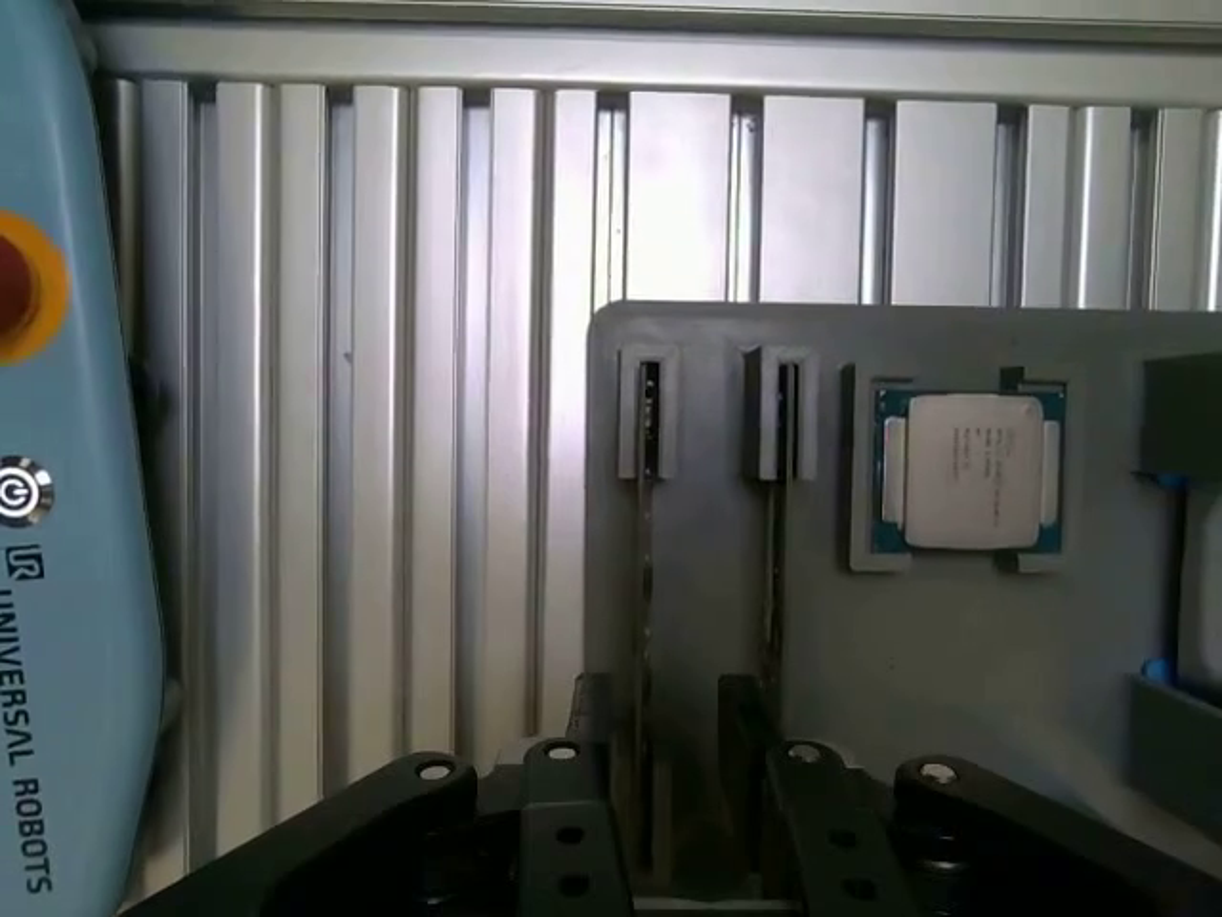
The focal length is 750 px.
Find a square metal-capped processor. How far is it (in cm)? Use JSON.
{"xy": [974, 476], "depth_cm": 20.4}
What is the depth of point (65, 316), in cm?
18.1
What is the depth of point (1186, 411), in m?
0.200
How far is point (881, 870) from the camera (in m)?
0.076
